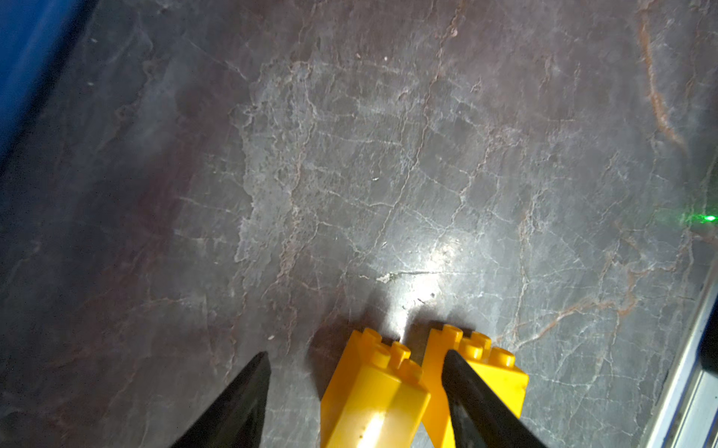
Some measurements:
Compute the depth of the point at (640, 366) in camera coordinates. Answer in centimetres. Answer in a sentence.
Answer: The range from the camera to the point at (640, 366) is 15.1 centimetres.
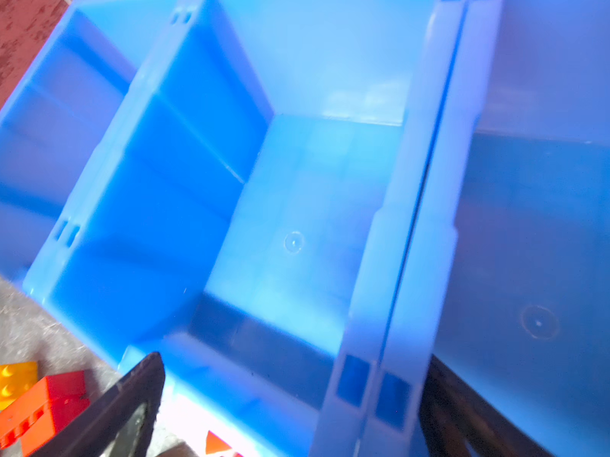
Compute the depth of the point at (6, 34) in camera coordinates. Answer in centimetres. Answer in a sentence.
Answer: The range from the camera to the point at (6, 34) is 41.4 centimetres.
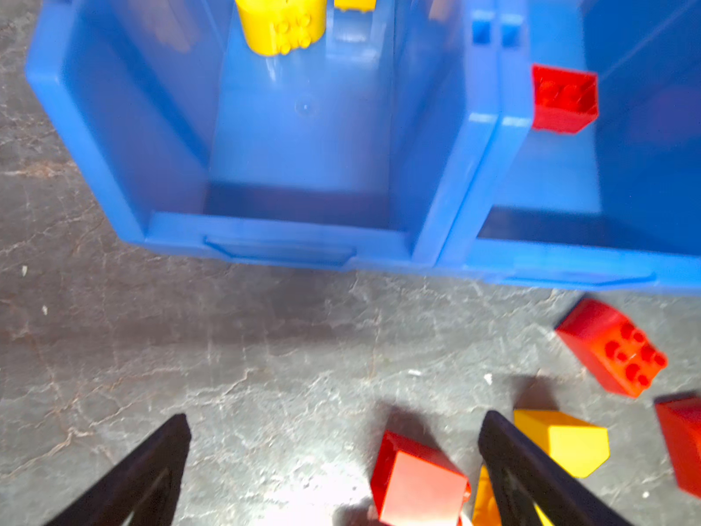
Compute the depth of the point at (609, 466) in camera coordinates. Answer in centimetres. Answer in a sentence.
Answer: The range from the camera to the point at (609, 466) is 19.5 centimetres.
